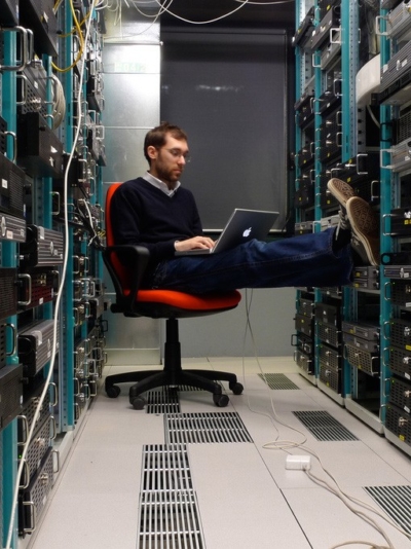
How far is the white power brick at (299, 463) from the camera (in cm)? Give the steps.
Edges: (285, 462), (311, 463)
Real size ≈ 9.0 cm
Size in pixels = √((311 − 285)² + (463 − 462)²) = 26 px
Focal length ≈ 650 px
Distance from the camera = focal length × real size / size in pixels = 650 × 9.0 / 26 = 225.0 cm
